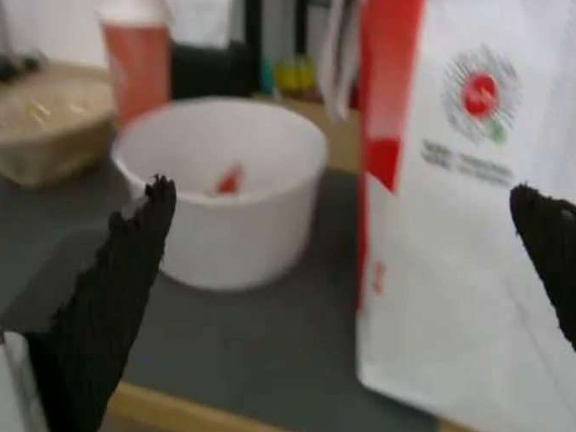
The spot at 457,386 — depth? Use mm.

315

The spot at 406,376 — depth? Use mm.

333

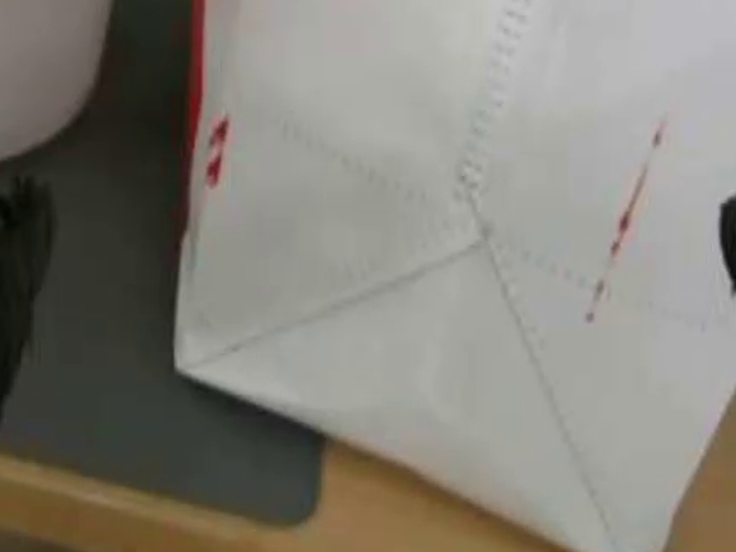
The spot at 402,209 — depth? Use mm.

297

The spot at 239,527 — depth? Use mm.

322

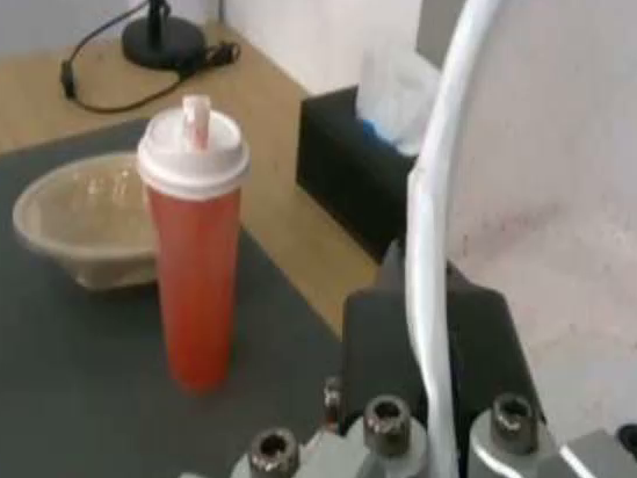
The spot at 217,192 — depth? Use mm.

447

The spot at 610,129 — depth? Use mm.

188

